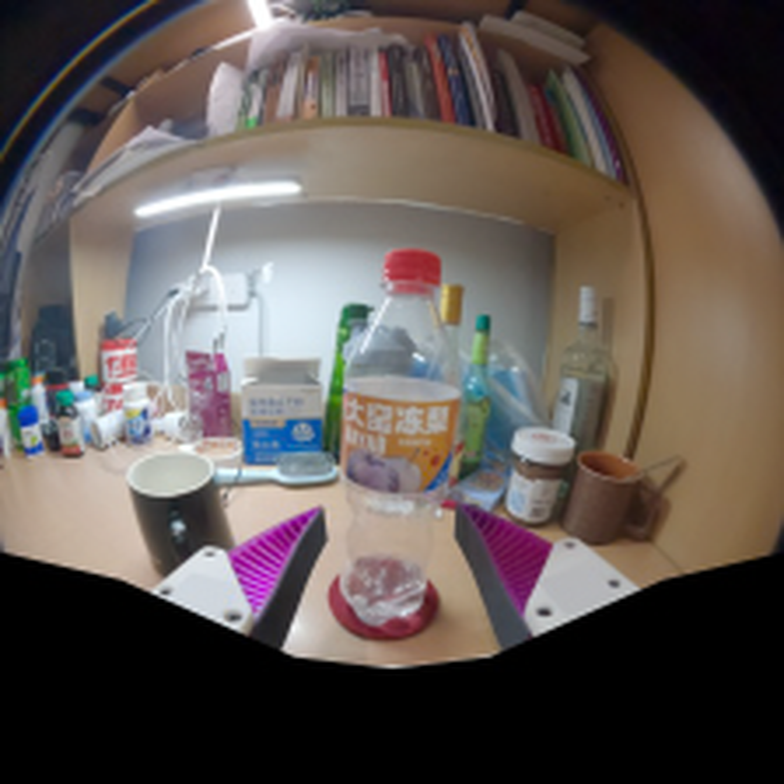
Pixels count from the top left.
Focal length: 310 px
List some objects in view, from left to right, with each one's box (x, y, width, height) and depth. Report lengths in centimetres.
black mug: [126, 452, 108, 126]; 17.5 cm
pink packet: [186, 350, 45, 88]; 47.5 cm
blue and white box: [242, 357, 84, 109]; 44.0 cm
green glass bottle: [322, 304, 49, 158]; 46.8 cm
red round coaster: [329, 578, 109, 62]; 17.9 cm
clear plastic bottle: [340, 248, 118, 378]; 13.8 cm
green glass bottle: [458, 315, 32, 165]; 41.2 cm
clear glass bottle: [553, 287, 59, 168]; 36.4 cm
brown mug: [560, 452, 98, 94]; 26.1 cm

